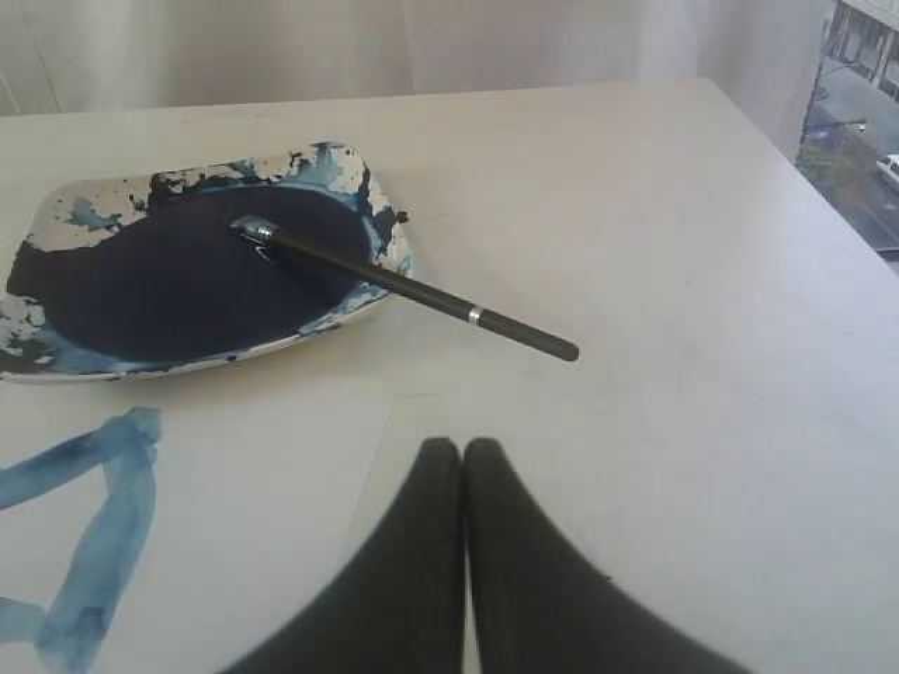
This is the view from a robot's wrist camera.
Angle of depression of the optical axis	39°
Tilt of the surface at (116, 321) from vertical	89°
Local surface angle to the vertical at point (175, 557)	89°
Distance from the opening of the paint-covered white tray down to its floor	0.02 m
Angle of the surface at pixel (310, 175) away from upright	60°
